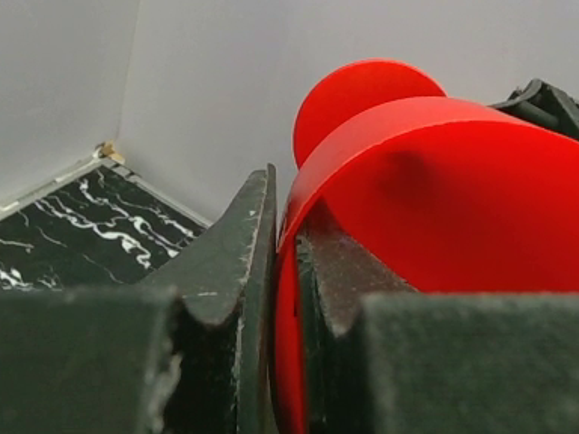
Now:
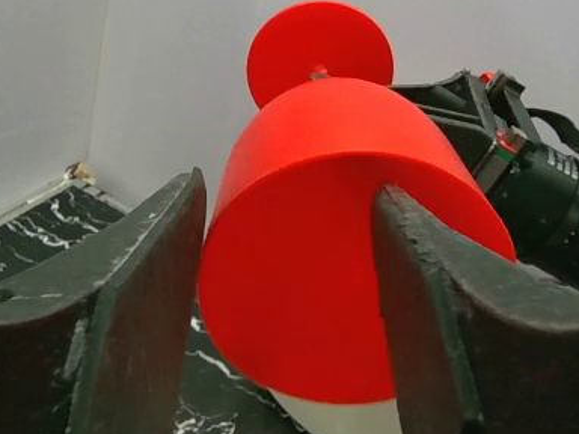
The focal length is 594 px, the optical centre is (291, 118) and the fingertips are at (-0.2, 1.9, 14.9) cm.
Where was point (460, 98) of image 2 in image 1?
[550, 115]
